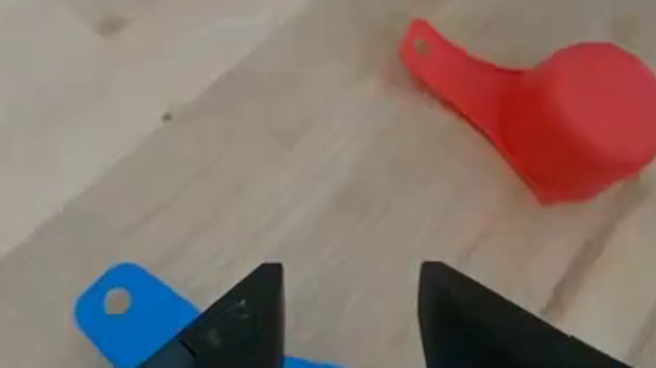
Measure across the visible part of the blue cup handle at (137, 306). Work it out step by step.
Actual size ≈ 3.1 cm
Opposite edges: (94, 345), (163, 284)
Apparent size = √((163 − 94)² + (345 − 284)²) = 92 px
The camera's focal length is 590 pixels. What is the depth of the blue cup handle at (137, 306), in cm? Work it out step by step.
Depth = focal length × actual size / apparent size = 590 × 3.1 / 92 = 19.9 cm
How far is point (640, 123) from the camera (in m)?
0.27
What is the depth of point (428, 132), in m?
0.29
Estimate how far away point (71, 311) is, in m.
0.23
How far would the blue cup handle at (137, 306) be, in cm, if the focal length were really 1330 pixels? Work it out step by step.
Depth = focal length × actual size / apparent size = 1330 × 3.1 / 92 = 44.8 cm
